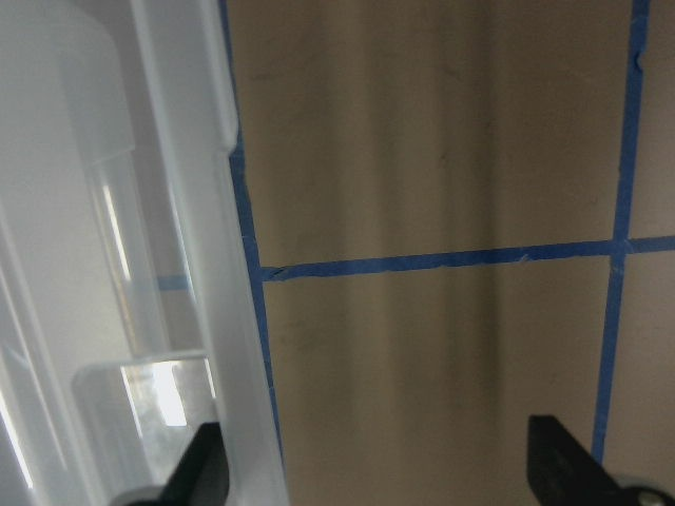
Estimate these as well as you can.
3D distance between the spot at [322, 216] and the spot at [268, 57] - 4 inches.
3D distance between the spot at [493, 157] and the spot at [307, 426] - 9 inches.
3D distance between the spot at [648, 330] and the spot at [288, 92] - 11 inches.
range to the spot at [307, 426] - 14 inches.
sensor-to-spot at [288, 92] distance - 11 inches.
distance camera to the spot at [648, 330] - 13 inches.
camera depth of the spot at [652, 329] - 13 inches.
